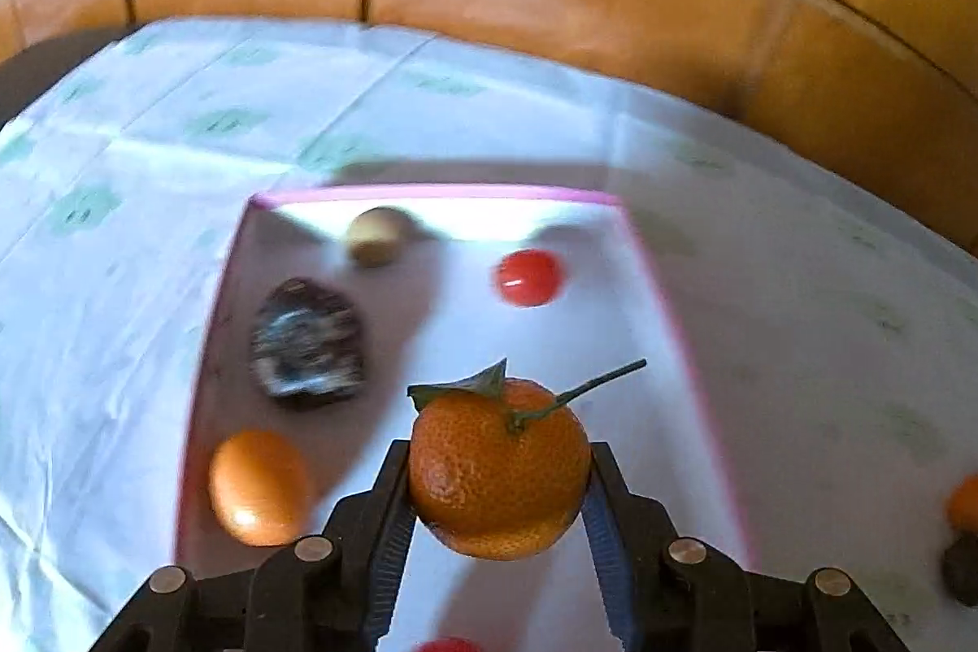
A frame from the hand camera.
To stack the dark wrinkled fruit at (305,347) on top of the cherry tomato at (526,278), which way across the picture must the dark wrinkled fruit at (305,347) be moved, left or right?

Right.

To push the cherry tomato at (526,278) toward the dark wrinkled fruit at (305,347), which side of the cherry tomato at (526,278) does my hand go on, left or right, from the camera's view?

Right.

